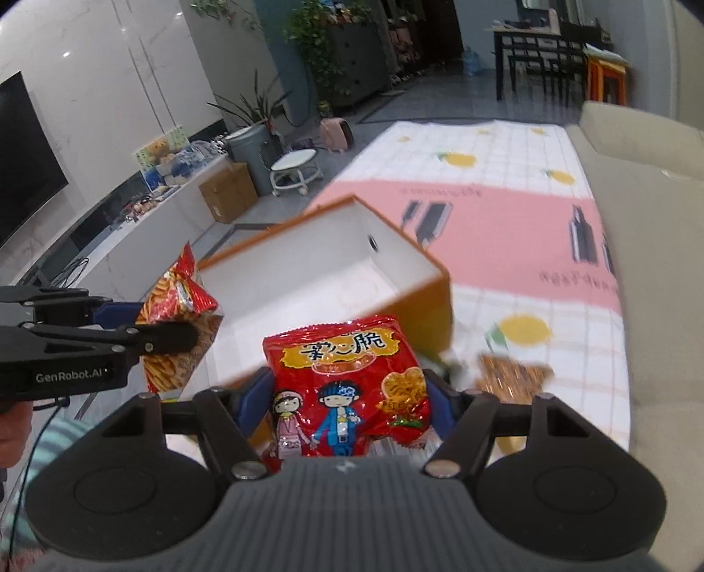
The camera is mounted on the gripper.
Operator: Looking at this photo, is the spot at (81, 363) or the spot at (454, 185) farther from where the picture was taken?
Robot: The spot at (454, 185).
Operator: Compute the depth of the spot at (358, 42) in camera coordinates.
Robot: 8.8 feet.
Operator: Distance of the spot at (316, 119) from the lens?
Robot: 9.3 feet.
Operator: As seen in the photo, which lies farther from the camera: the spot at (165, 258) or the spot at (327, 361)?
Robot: The spot at (165, 258).
